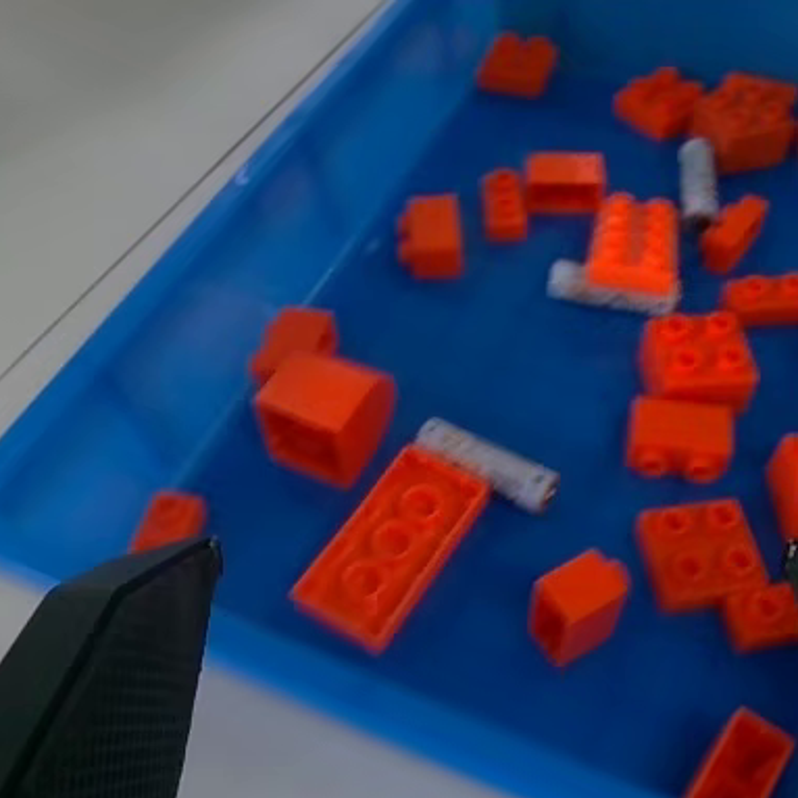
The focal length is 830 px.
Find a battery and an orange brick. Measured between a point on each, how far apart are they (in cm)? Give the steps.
Battery: pixel (521, 480), depth ≈ 25.2 cm
Orange brick: pixel (388, 553), depth ≈ 23.8 cm
Offset across the image ≈ 4.6 cm
Depth offset = 25.2 − 23.8 = 1.4 cm
Distance = √(offset across the image² + depth offset²) = √(4.6² + 1.4²) = 4.8 cm
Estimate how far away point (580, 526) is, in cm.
25.6
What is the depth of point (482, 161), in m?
0.35
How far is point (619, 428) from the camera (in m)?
0.28
